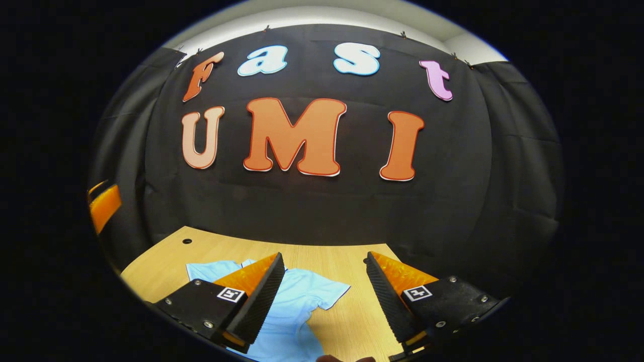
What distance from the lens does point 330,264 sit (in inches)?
20.48

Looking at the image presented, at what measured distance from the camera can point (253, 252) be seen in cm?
54.6

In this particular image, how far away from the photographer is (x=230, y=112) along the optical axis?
482mm

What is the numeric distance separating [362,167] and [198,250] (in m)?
0.741

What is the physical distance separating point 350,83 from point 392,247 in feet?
2.676

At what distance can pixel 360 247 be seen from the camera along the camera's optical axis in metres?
0.647

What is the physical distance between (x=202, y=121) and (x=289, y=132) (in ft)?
1.316

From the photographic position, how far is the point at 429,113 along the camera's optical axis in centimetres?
49.6

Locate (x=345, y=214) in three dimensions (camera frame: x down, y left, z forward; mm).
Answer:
(127, -87, 610)

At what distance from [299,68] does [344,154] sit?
0.418 m

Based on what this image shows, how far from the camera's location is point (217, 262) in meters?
0.416

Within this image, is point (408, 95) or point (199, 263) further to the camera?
point (408, 95)

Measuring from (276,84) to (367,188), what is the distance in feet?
1.814

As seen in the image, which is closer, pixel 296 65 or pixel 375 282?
pixel 375 282

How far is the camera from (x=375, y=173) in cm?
56.0

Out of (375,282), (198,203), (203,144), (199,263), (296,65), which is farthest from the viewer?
(198,203)

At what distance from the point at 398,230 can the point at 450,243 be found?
12.25 inches

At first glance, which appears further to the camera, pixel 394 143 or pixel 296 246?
pixel 296 246

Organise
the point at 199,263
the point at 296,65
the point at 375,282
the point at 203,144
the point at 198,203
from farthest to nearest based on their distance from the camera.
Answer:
the point at 198,203
the point at 203,144
the point at 296,65
the point at 199,263
the point at 375,282

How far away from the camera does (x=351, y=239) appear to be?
652mm

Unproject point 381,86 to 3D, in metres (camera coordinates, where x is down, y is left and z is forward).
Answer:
(-0.419, -0.218, 0.472)

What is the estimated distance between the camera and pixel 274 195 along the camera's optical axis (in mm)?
578

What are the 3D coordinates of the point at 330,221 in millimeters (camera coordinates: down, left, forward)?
(163, -29, 619)
